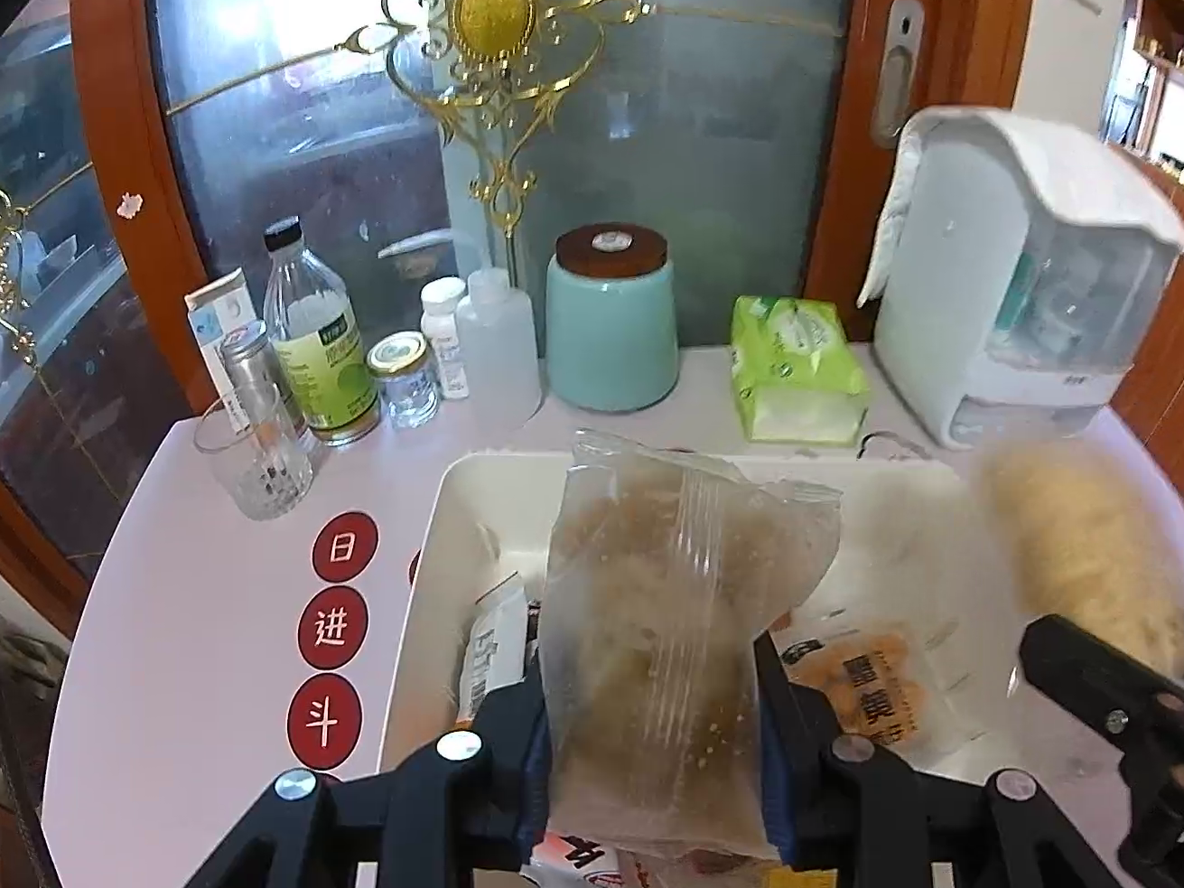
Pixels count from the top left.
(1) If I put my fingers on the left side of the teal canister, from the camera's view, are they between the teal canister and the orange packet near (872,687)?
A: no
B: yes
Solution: A
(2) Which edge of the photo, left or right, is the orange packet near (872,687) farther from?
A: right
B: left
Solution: B
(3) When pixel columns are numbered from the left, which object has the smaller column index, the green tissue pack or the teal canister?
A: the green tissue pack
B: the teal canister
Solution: B
